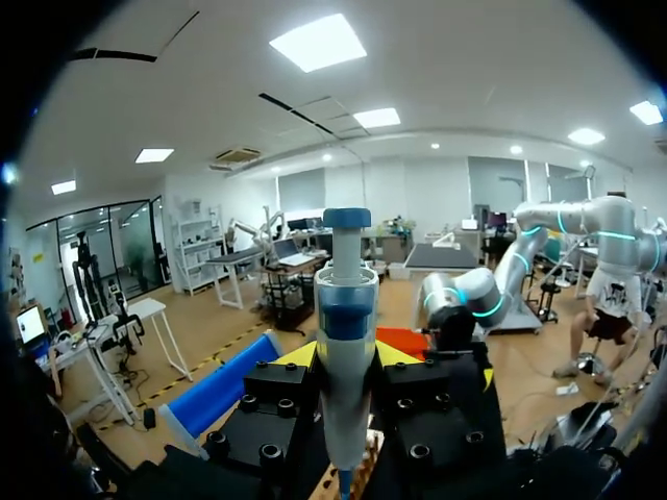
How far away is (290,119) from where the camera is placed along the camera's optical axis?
2508 millimetres

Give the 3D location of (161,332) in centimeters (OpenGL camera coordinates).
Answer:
(-256.0, -100.9, -218.0)

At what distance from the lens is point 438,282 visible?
54.7 centimetres

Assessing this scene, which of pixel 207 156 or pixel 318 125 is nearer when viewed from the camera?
pixel 318 125

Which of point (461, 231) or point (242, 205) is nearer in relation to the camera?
point (461, 231)

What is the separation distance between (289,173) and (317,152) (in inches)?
76.15

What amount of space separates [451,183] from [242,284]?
516.8 cm

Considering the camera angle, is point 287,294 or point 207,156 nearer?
point 287,294

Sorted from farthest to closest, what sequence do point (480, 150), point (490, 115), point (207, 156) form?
point (480, 150), point (207, 156), point (490, 115)

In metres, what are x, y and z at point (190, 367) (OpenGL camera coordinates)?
(-1.527, -1.057, -1.613)

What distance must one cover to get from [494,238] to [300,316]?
13.297 ft

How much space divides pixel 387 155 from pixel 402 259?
2.579 metres

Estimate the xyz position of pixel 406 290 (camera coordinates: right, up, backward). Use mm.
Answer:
(989, -466, -3386)

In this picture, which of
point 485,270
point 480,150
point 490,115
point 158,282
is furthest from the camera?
point 158,282

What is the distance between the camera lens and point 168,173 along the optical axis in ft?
10.910

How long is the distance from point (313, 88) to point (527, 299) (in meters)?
3.722

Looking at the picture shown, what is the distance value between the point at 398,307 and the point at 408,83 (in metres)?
2.735

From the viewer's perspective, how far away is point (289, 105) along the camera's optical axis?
2107mm

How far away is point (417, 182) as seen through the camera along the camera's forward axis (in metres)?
4.812

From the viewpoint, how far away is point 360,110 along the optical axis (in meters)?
2.466

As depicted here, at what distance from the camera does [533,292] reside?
2503 mm

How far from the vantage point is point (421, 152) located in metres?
4.352

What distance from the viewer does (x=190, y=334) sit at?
2.224m
